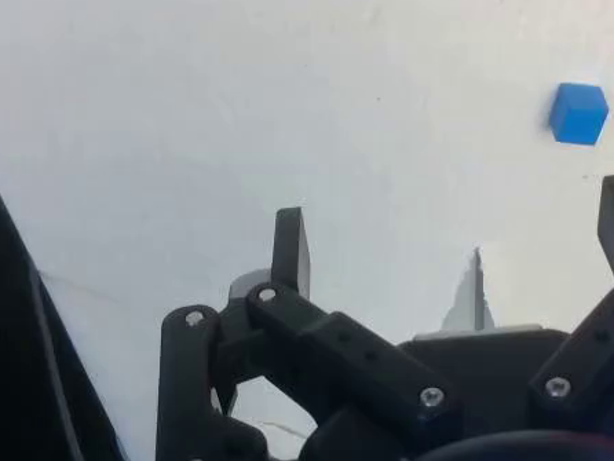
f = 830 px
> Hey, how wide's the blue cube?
That'd be about 37 mm.
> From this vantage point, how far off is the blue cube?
Depth: 567 mm.
